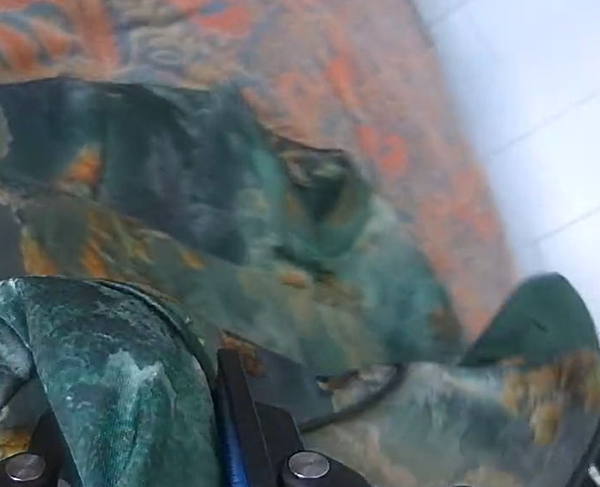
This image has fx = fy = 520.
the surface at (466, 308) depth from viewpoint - 60 cm
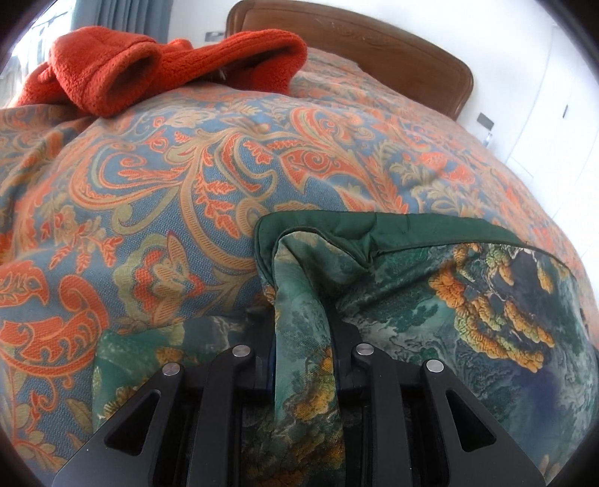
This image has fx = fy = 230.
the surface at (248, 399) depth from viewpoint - 7 cm
